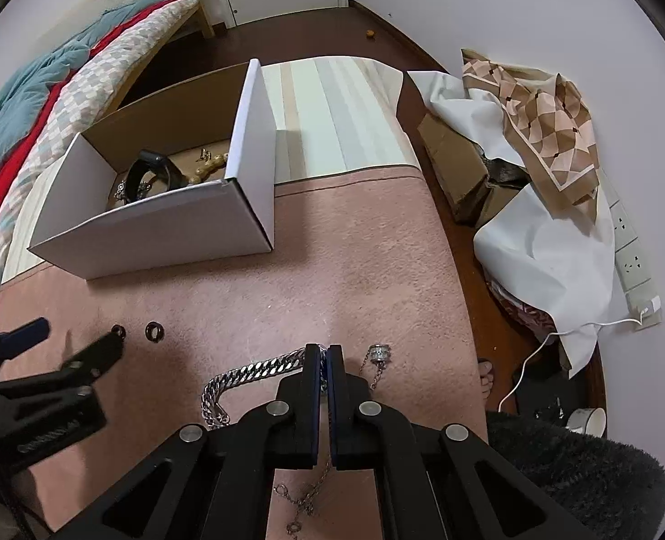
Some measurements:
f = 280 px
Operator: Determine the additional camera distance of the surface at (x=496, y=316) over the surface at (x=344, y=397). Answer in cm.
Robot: Around 48.2 centimeters deeper.
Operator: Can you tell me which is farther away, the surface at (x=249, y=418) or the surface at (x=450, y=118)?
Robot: The surface at (x=450, y=118) is further away.
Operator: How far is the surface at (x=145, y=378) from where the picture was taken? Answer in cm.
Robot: Maybe 14.1 centimeters.
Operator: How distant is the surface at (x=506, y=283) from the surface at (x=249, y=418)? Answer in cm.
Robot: My estimate is 55.7 centimeters.
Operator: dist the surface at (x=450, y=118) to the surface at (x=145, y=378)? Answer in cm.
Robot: Best guess: 69.7 centimeters.
